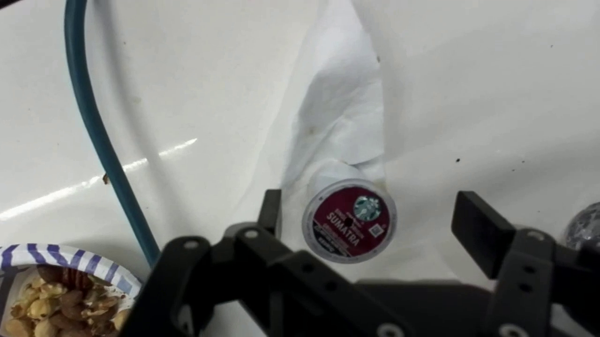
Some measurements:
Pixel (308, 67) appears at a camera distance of 6.3in.
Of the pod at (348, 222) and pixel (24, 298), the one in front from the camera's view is the pod at (348, 222).
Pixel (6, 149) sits 8.2in from the camera.
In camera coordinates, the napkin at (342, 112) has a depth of 7.3in.
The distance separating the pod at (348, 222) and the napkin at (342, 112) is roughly 2.3in.
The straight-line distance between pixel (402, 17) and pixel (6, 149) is 9.7in.
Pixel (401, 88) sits 8.0in from the camera.
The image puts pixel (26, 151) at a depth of 8.2in.
